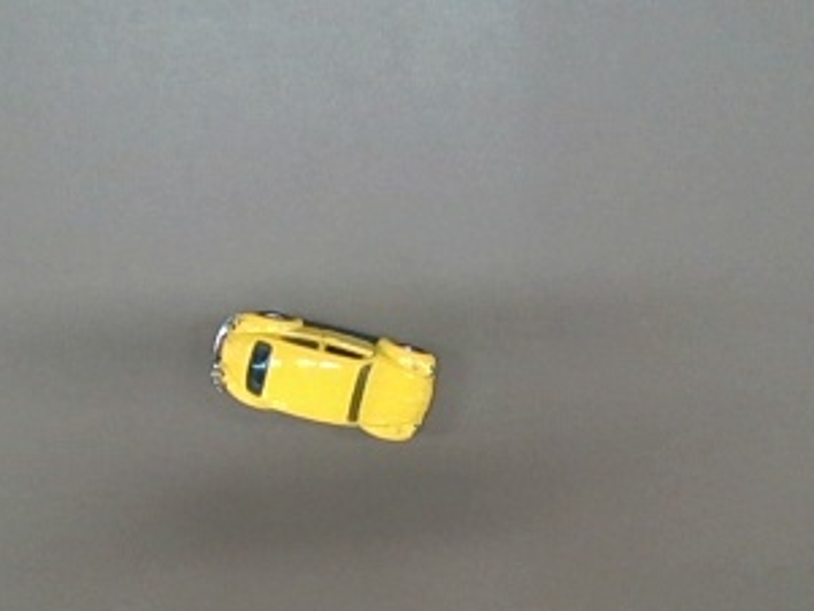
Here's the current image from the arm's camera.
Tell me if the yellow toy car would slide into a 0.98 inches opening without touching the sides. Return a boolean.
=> false
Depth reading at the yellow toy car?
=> 19.6 inches
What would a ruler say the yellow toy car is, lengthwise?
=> 4.3 inches
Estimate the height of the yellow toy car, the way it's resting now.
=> 1.3 inches
